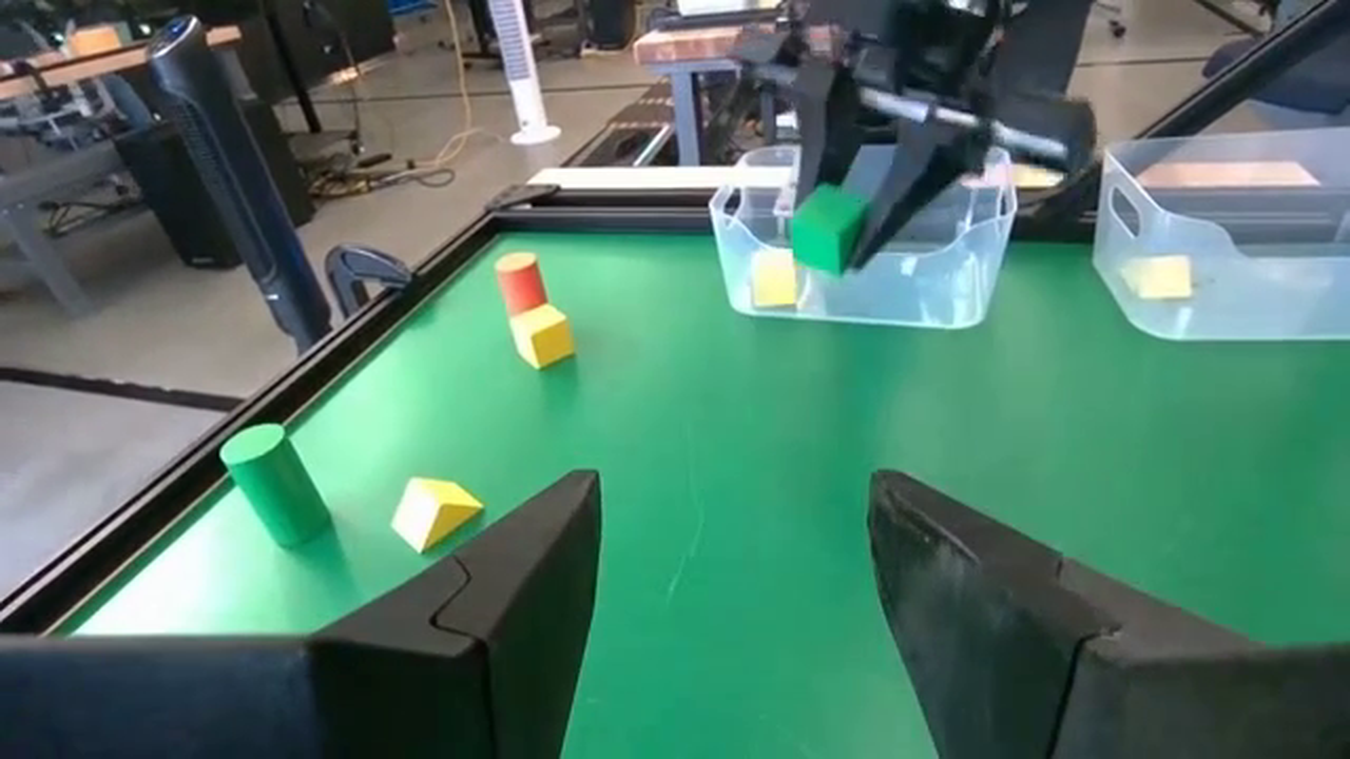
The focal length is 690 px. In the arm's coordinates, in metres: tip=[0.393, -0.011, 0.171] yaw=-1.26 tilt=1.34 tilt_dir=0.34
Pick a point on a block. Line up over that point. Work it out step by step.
Block: at (830, 226)
Going straight down, the gripper lands: below the picture
Offset right in the picture: about 0.056 m
Offset up in the picture: about 0.234 m
Picture right, in the arm's axes = (cos(yaw), sin(yaw)) = (cos(-1.26), sin(-1.26)) = (0.306, -0.952)
Picture up, in the arm's axes = (-sin(yaw), cos(yaw)) = (0.952, 0.306)
Move = offset right * picture right + offset up * picture up = 0.056 * (0.306, -0.952) + 0.234 * (0.952, 0.306) = (0.240, 0.018) m
Goal = tip + move = (0.393, -0.011) + (0.240, 0.018) = (0.633, 0.007) m
Length of the move = sqrt(0.240^2 + 0.018^2) = 0.241 m
Lined up before the move (within 0.02 m)? 0.241 >= 0.02, so no
